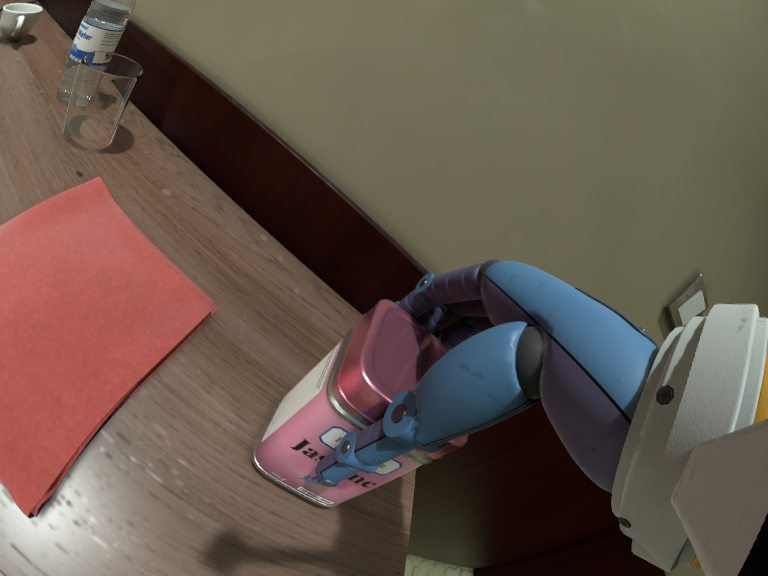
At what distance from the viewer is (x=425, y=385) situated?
0.100 metres

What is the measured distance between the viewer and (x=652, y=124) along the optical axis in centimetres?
24.1

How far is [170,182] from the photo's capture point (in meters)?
0.280

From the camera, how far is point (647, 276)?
0.332m

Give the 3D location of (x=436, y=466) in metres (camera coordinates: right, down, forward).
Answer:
(0.109, 0.371, 0.558)

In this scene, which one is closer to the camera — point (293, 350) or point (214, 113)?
point (293, 350)

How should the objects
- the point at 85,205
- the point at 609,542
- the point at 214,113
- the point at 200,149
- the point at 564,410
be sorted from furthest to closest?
the point at 609,542, the point at 200,149, the point at 214,113, the point at 85,205, the point at 564,410

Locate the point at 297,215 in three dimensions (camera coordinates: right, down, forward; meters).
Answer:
(-0.104, -0.087, 0.354)

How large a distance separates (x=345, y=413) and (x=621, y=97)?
428 mm

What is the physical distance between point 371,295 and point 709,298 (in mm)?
591

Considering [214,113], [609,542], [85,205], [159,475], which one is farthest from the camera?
[609,542]

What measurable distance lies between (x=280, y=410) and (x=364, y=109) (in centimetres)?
30.6

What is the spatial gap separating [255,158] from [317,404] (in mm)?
307

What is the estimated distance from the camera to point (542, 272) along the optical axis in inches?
4.05

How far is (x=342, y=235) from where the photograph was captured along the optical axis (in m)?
0.358

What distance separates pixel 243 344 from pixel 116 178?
0.744 ft

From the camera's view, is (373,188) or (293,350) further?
(373,188)

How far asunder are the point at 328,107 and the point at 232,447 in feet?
1.123

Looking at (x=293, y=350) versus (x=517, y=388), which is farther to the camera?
(x=293, y=350)

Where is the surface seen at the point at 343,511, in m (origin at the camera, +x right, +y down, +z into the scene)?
(-0.032, 0.175, 0.195)

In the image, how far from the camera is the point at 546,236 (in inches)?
13.24

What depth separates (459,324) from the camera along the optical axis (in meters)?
0.199

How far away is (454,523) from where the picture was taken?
28.21 inches
